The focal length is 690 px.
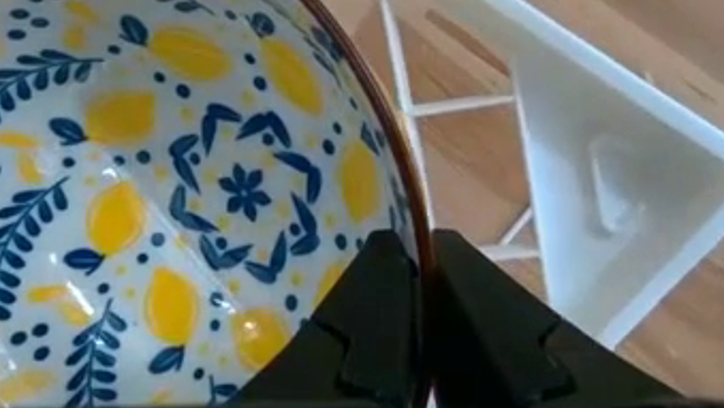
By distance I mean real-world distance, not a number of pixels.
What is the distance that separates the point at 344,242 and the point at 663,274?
0.213 ft

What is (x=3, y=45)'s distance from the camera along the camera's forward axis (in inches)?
5.49

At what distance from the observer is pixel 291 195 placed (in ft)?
0.474

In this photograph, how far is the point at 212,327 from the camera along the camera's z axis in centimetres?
15.7

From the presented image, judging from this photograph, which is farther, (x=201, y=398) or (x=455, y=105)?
(x=455, y=105)

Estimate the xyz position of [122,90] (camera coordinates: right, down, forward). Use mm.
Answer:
(-52, -25, 149)

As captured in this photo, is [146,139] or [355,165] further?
[146,139]

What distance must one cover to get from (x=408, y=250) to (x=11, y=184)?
0.101 metres

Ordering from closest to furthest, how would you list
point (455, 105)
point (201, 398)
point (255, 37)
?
1. point (255, 37)
2. point (201, 398)
3. point (455, 105)

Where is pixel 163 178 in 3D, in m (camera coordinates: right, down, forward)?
(-0.045, -0.006, 0.157)

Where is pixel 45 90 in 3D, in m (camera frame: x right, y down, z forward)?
(-0.069, -0.025, 0.148)

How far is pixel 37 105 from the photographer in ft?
0.490

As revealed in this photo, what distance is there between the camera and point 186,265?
160 mm

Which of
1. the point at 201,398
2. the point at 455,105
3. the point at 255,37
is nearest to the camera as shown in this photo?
the point at 255,37

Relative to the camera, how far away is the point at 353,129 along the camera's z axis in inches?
4.93

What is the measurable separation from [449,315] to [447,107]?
22.7 centimetres

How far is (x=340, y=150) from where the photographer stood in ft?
0.432

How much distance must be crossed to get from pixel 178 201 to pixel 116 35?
0.040 metres

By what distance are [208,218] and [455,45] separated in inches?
6.65

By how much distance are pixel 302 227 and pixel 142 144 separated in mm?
43

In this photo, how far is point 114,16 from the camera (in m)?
0.136

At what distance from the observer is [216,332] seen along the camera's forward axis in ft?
0.515

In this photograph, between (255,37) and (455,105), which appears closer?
(255,37)
